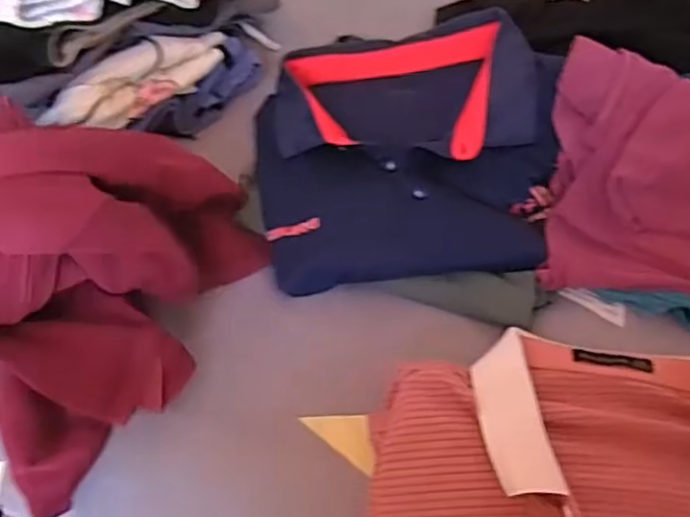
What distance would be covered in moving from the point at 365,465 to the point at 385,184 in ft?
0.71

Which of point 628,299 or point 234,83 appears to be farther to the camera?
point 234,83

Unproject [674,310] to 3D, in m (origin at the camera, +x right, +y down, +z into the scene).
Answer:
(0.249, 0.040, 0.514)

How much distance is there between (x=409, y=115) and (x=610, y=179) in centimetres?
17.9

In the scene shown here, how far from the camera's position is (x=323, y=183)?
550 mm

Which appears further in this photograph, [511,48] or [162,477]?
[511,48]

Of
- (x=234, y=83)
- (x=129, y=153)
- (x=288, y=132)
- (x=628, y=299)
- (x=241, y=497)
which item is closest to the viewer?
(x=129, y=153)

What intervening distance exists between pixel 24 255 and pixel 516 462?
0.31 metres

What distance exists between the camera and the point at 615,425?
17.84 inches

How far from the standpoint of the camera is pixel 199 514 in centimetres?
48.7

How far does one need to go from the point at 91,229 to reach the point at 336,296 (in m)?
0.20

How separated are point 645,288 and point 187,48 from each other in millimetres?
446

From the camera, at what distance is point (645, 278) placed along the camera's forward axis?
522 mm

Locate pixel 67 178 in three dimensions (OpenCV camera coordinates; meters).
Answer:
(-0.156, -0.045, 0.383)

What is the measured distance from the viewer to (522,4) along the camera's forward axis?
0.70 meters

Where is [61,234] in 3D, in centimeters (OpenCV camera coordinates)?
(-15.9, -1.3, 38.3)

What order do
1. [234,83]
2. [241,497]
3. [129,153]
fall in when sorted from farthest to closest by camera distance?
[234,83] → [241,497] → [129,153]

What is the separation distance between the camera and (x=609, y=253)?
0.53 metres

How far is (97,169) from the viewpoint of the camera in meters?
0.41

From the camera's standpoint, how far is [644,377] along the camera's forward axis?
48.0 cm

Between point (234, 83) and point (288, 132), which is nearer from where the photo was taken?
point (288, 132)

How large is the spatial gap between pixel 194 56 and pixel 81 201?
0.29m

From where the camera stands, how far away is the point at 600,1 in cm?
67.6
